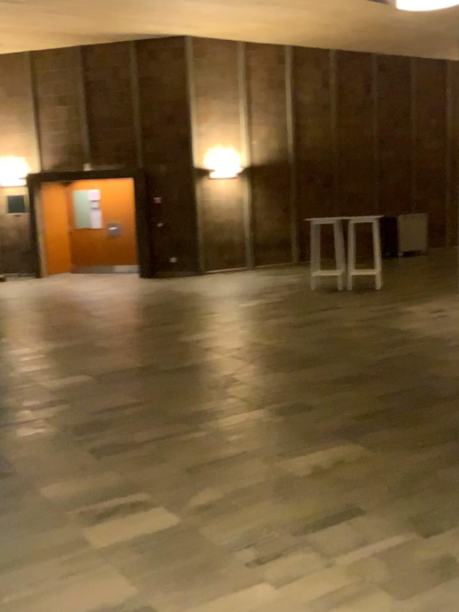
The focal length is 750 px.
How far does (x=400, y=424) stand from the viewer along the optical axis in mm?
4869

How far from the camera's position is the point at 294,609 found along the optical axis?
2.81 meters

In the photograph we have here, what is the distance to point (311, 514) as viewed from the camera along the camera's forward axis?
11.9 ft

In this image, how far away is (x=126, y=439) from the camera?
4.89 meters

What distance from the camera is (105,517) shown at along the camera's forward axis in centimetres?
375

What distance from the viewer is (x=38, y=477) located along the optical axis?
4.32m

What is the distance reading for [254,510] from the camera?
3717mm
